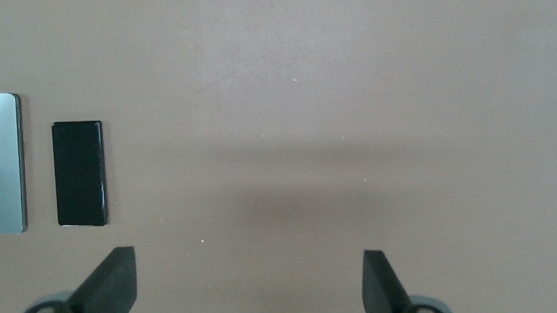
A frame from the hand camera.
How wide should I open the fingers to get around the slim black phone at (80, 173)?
~75 mm
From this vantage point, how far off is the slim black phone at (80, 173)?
~568 mm
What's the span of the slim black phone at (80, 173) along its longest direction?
~154 mm
